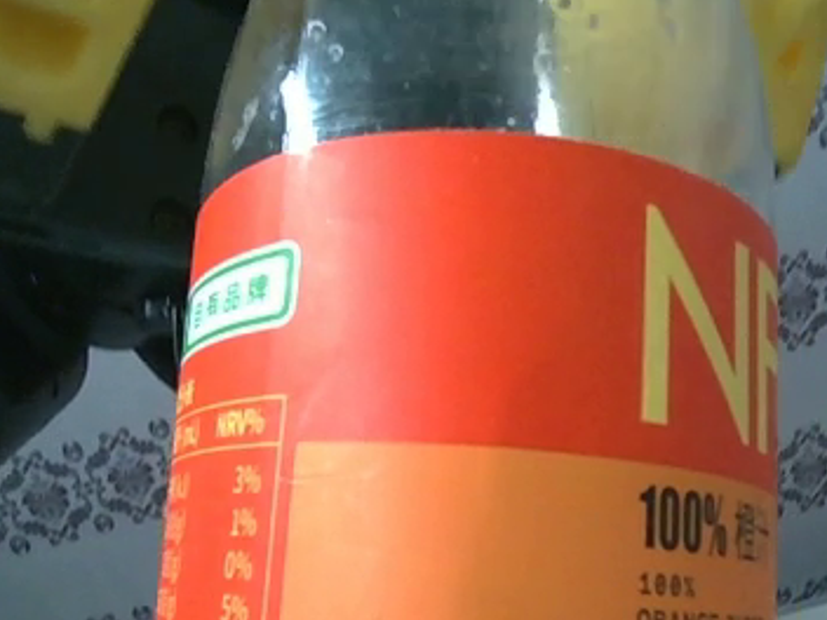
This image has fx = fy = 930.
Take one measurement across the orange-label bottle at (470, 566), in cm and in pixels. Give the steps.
True size ≈ 5.0 cm
Opposite edges: (162, 565), (773, 567)
Apparent size = √((773 − 162)² + (567 − 565)²) = 611 px
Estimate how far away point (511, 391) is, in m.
0.07
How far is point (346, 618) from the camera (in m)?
0.06
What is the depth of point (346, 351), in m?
0.07
